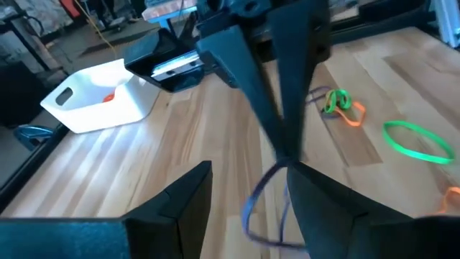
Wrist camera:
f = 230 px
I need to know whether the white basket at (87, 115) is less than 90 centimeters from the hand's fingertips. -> yes
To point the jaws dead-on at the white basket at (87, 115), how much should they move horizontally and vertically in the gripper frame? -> left: 28.4 centimeters, down: 6.5 centimeters
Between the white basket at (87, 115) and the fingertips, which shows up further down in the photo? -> the fingertips
